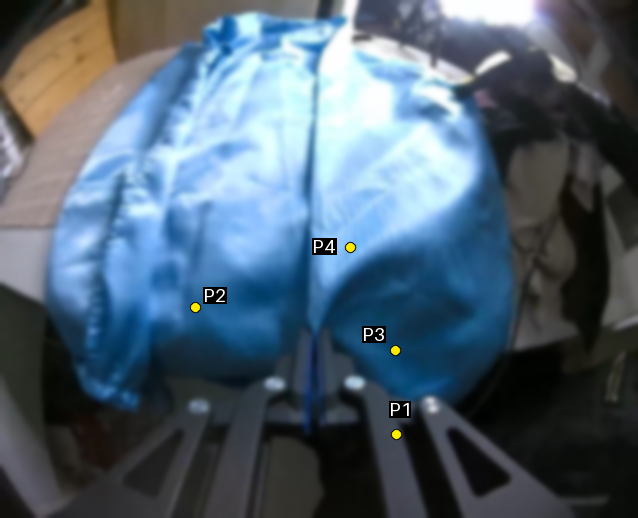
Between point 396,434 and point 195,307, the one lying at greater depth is point 195,307.
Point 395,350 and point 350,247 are 7cm apart.
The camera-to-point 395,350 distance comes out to 13cm.
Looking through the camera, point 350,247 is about 12cm away.
